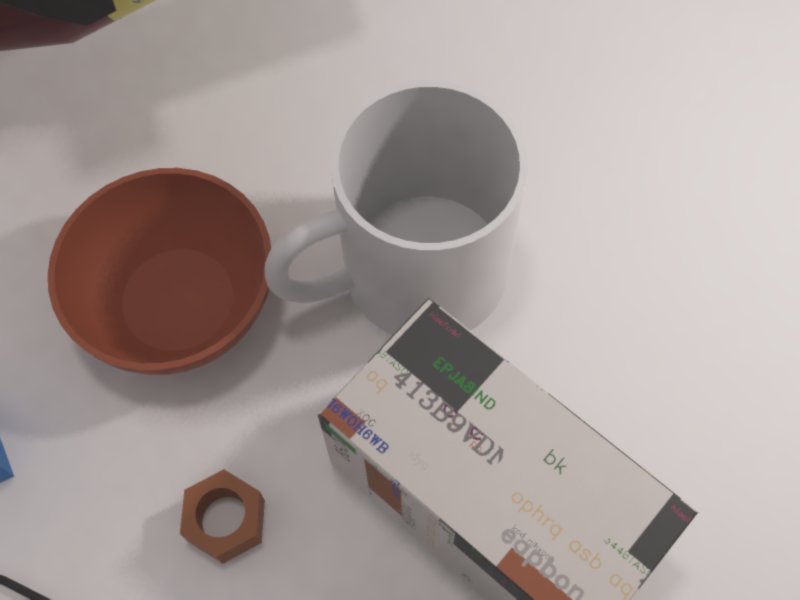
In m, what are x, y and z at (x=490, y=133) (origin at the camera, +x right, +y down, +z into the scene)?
(0.038, -0.070, 0.445)

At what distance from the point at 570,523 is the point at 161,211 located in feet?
0.796

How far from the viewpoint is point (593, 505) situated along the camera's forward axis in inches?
15.17

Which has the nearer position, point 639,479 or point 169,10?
point 639,479

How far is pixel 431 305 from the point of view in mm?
418

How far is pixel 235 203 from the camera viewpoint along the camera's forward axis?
48.2 cm

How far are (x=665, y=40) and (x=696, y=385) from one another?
0.192 metres

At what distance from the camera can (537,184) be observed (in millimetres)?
524

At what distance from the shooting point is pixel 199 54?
0.559 metres

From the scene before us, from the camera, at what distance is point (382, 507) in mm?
455

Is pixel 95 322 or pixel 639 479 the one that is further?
pixel 95 322

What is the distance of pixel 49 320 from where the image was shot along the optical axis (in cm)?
49.8

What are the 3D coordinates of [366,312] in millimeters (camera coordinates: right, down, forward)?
(-16, 6, 490)

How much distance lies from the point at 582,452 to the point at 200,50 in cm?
30.6

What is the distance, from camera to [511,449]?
1.294 feet

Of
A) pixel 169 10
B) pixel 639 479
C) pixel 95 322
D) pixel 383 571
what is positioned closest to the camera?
pixel 639 479

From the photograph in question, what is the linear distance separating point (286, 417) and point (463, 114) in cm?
15.6
